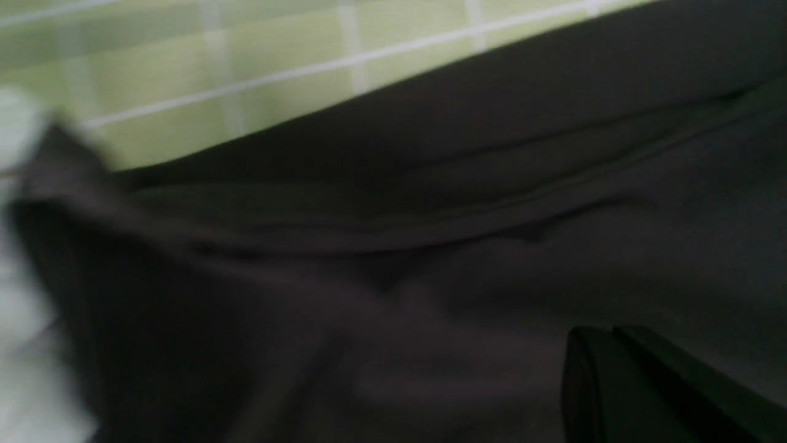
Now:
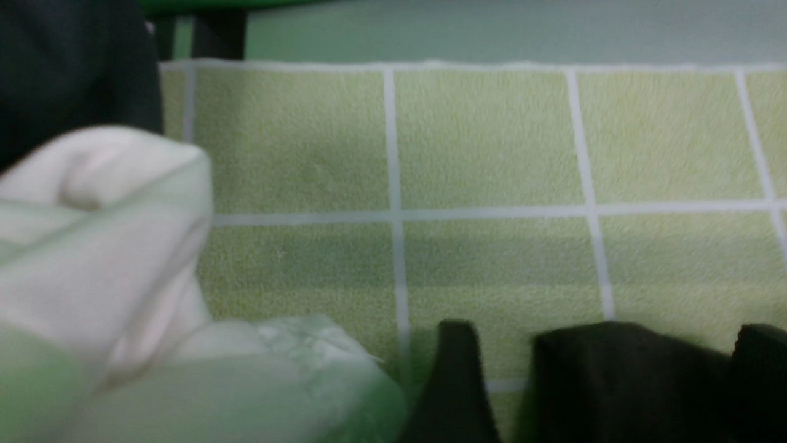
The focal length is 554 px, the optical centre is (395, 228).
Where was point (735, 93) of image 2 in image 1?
out of view
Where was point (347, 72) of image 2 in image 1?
out of view
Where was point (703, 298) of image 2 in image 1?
[248, 31]
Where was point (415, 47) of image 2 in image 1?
out of view
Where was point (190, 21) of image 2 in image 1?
out of view
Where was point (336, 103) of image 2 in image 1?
out of view
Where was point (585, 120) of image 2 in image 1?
out of view
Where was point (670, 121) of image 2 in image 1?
out of view
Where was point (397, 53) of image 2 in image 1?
out of view
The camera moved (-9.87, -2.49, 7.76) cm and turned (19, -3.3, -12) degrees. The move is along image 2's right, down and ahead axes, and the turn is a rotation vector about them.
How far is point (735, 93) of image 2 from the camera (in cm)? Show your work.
Match in image 1: out of view, so can't triangulate
Depth ≈ 14.0 cm
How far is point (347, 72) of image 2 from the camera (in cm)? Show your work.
Match in image 1: out of view, so can't triangulate
Depth ≈ 13.2 cm
